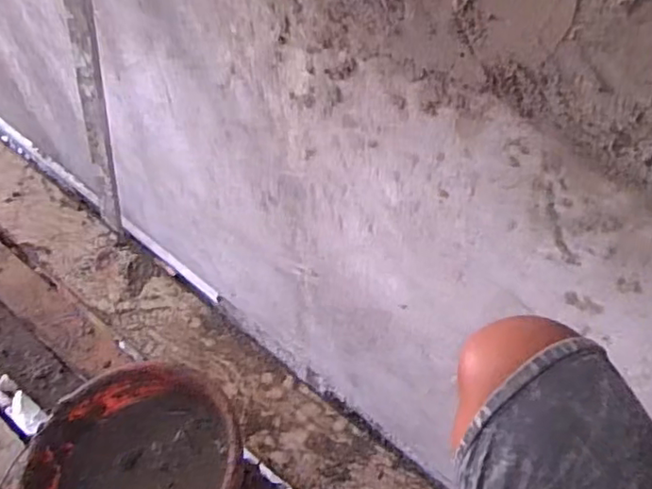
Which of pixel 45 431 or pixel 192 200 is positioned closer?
pixel 45 431

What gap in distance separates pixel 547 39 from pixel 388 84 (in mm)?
288

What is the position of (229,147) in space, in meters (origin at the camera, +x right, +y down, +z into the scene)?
(-0.236, -0.234, 1.516)

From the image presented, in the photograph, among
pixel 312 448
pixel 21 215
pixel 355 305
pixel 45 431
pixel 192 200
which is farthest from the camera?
pixel 192 200

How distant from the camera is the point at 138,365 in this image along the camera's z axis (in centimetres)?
75.9

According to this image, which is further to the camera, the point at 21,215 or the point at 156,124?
the point at 156,124

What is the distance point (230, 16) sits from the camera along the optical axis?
1134 millimetres

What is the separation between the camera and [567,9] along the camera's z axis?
67.6 centimetres

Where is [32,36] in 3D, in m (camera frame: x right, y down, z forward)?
(-0.898, -0.631, 1.925)

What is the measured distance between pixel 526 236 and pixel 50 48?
5.305 ft

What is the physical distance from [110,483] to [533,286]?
74.0 centimetres

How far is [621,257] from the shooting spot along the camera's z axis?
0.861m

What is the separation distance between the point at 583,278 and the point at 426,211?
302 mm

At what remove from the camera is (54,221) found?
100.8cm

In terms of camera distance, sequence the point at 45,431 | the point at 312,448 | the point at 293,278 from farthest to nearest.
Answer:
the point at 293,278 > the point at 312,448 > the point at 45,431

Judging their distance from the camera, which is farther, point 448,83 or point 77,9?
point 77,9

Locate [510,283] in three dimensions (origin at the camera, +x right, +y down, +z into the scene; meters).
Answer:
(0.335, 0.072, 1.090)

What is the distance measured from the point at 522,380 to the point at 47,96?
7.617 feet

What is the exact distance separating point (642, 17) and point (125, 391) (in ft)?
2.350

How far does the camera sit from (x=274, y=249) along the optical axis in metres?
1.798

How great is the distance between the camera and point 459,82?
2.800ft

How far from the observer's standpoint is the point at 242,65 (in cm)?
121.5

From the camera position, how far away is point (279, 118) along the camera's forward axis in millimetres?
1258
